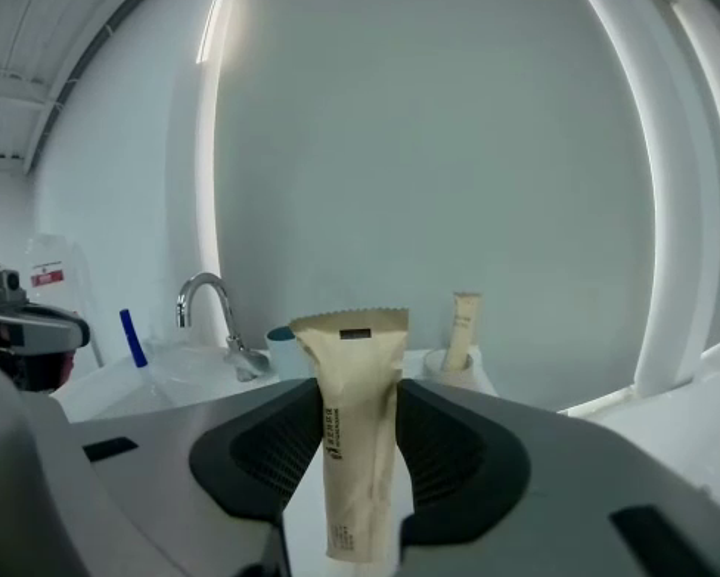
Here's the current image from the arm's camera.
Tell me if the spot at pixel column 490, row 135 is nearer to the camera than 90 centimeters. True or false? true
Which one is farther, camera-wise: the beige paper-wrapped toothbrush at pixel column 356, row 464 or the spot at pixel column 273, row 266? Looks like the spot at pixel column 273, row 266.
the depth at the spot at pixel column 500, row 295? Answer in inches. 19.7 inches.
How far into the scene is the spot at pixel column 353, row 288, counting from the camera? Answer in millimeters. Depth: 569 millimeters.
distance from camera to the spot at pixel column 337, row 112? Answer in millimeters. About 465 millimeters from the camera.
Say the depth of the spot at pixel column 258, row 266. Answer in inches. Roughly 24.0 inches.
